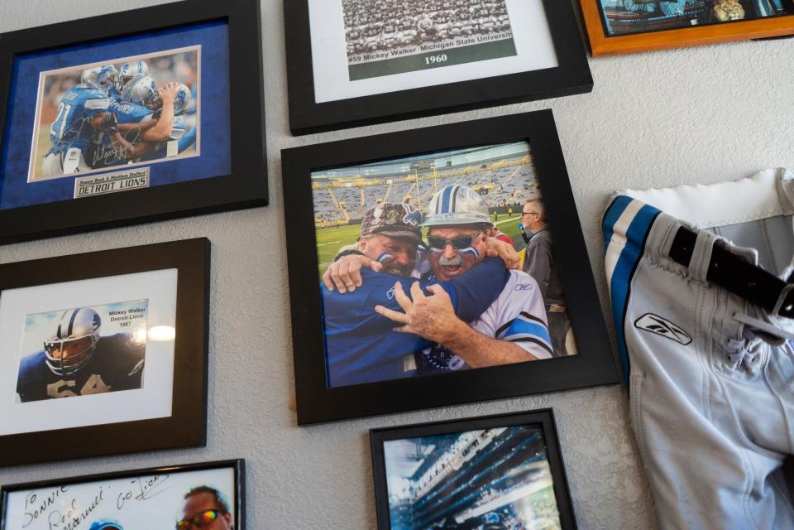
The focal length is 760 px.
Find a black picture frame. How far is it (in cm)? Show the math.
Pixel: (460, 381)
Opposite edges: (291, 286), (591, 272)
Size in pixels = sqrt((591 - 291)**2 + (286 - 272)**2) = 300 px
Real size ~ 41.4 cm
Distance = focal length * real size / size in pixels = 760 * 41.4 / 300 = 104.9 cm
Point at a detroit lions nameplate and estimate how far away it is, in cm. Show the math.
Pixel: (112, 182)
Opposite edges: (74, 189), (148, 176)
Size in pixels = sqrt((148 - 74)**2 + (189 - 176)**2) = 75 px
Real size ~ 11.6 cm
Distance = focal length * real size / size in pixels = 760 * 11.6 / 75 = 117.5 cm
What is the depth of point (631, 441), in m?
0.988
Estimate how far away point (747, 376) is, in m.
0.934
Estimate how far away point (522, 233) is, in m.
1.074
